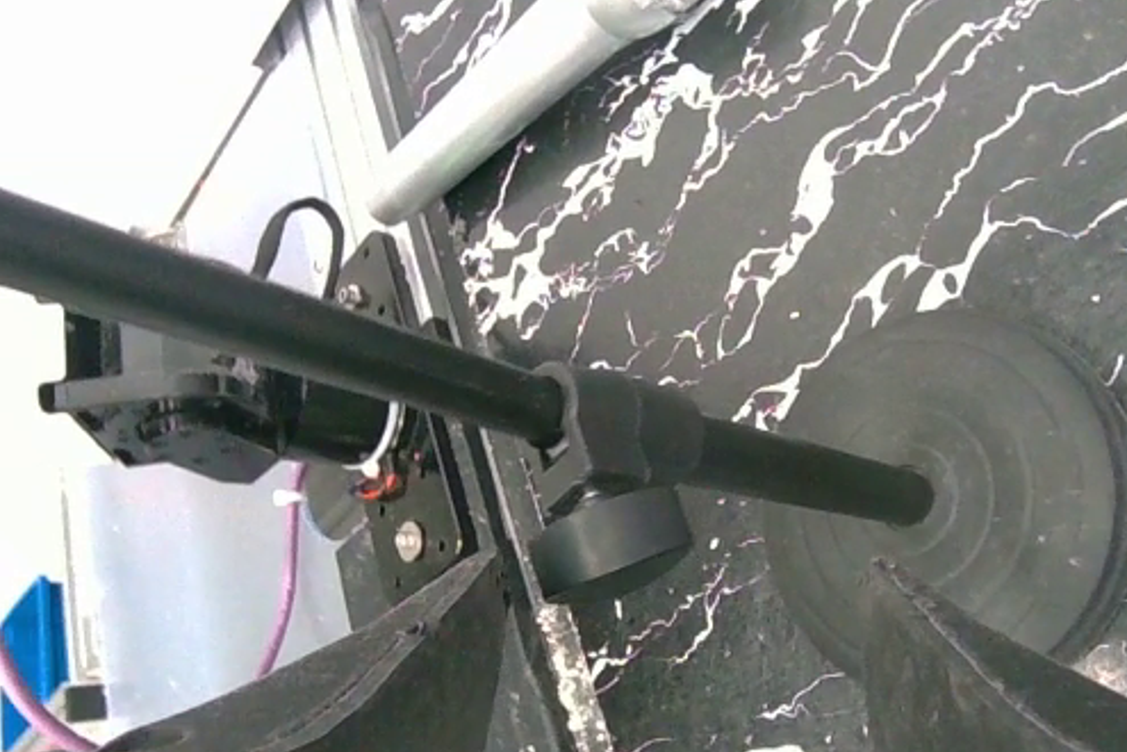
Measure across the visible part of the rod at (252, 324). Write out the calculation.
Actual span ≈ 1.1 cm
Endpoints: (243, 354), (267, 283)
Span in the image = sqrt((267 - 243)^2 + (354 - 283)^2) = 75 px
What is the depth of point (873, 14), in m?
0.300
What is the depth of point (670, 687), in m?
0.332
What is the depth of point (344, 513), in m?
0.492
